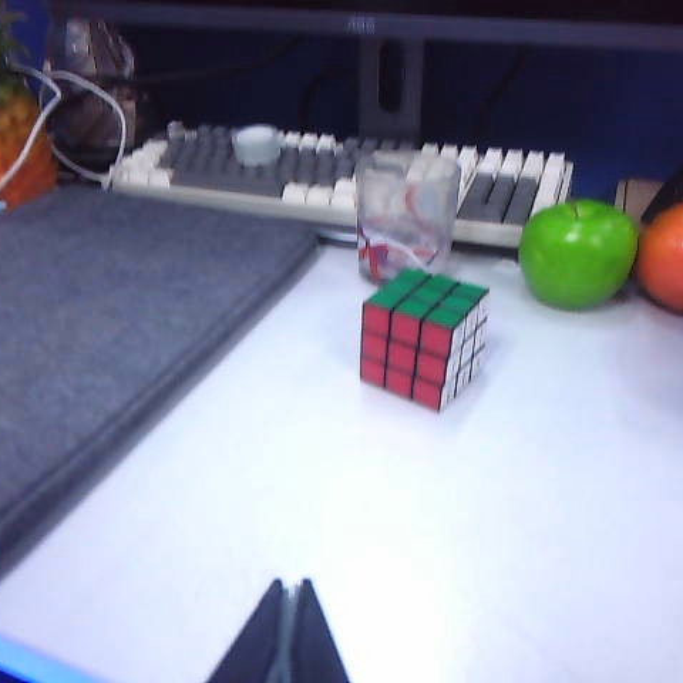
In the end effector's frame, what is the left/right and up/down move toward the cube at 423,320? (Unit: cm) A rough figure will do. right 4 cm and down 9 cm
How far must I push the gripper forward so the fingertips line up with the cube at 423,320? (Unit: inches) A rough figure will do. 10 in
